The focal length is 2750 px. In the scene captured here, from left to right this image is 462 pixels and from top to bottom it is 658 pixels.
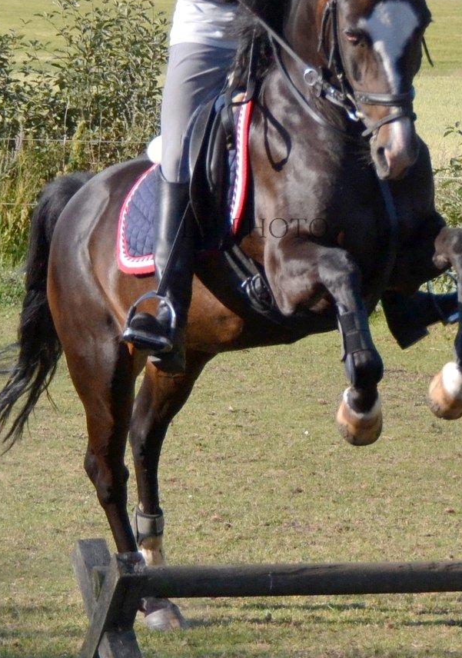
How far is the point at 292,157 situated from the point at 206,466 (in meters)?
7.73

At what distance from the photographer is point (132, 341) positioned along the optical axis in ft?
34.2

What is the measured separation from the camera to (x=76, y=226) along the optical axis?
42.0 feet

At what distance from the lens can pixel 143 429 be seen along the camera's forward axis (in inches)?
515

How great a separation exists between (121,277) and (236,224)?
172 centimetres

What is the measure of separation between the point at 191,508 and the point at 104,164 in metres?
15.2

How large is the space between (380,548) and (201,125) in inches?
144

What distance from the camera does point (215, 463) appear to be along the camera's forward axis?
17.4 meters

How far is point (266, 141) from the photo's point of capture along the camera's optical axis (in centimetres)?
990

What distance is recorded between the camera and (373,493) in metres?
15.8

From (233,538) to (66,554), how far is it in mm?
909

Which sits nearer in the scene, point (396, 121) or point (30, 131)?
point (396, 121)

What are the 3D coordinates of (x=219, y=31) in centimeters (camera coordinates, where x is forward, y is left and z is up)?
(1089, 5, 118)

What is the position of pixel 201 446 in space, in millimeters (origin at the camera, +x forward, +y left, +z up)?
(18231, 198, -780)

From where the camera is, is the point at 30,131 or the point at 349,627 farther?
the point at 30,131

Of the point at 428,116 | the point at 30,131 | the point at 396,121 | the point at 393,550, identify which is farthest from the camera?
the point at 428,116

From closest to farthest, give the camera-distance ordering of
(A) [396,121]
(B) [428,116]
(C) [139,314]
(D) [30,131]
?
1. (A) [396,121]
2. (C) [139,314]
3. (D) [30,131]
4. (B) [428,116]

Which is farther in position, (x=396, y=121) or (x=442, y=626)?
(x=442, y=626)

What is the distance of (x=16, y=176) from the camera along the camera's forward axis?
98.3 ft

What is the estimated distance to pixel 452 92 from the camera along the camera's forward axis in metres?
76.3

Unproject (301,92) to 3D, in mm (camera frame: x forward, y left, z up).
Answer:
(9732, -251, 839)

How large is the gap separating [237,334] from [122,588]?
167 cm

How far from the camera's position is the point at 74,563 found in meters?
11.2
